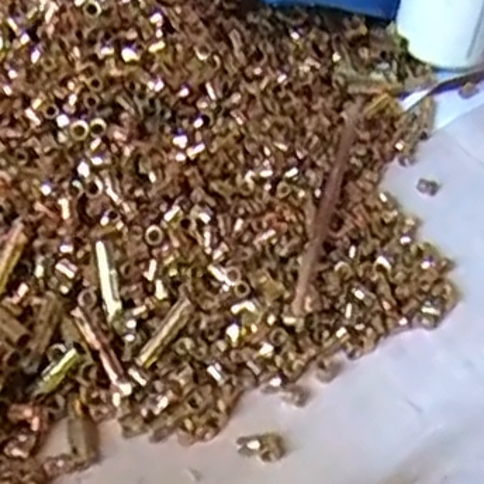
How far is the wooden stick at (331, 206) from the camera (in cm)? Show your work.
Edges: (360, 97), (292, 316)
Real size ≈ 13.2 cm
Apparent size = √((360 - 292)² + (316 - 97)²) = 229 px
Focal length ≈ 890 px
Distance = focal length × real size / apparent size = 890 × 13.2 / 229 = 51.3 cm
